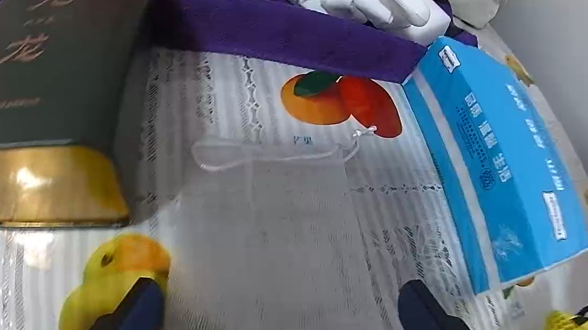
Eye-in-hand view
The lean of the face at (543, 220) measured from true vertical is 77 deg.
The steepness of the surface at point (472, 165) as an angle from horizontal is 87 deg.
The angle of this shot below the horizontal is 53 deg.
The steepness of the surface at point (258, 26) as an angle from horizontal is 80 deg.
